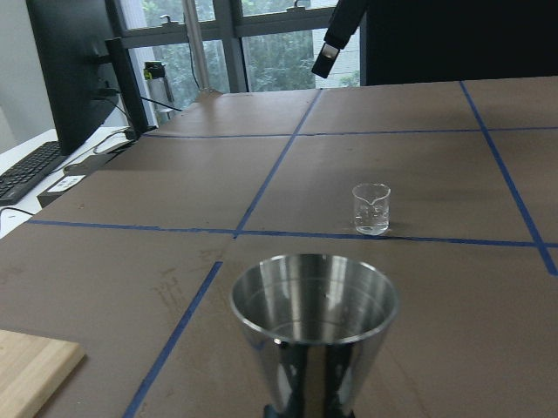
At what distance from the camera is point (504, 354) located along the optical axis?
36.8cm

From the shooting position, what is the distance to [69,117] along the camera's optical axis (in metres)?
0.891

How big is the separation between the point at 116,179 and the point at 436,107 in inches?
29.67

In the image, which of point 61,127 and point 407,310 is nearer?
point 407,310

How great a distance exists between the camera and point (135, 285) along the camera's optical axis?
20.55 inches

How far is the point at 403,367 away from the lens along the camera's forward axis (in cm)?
37.1

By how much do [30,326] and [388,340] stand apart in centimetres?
40.7

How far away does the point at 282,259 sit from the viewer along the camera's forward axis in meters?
0.242

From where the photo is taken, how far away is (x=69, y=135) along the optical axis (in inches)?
35.04

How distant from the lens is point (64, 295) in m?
0.519

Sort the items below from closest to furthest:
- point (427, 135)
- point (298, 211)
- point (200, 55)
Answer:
point (298, 211) < point (427, 135) < point (200, 55)

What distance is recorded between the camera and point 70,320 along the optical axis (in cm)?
47.8

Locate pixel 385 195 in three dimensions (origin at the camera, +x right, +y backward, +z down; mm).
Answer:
(143, -547, -21)

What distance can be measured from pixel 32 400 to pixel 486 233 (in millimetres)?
539

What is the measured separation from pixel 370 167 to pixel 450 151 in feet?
0.517

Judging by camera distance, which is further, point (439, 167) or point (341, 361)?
point (439, 167)

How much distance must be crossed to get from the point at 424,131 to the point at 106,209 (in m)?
0.649

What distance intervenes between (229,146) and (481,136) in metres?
0.523

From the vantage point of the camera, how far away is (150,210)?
2.280ft

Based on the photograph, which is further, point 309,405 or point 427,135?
point 427,135

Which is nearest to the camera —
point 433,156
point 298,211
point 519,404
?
point 519,404

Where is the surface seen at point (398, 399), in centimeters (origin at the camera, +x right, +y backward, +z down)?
(10.1, -34.4, 16.0)

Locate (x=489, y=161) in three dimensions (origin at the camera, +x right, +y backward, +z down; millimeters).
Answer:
(363, -701, -86)
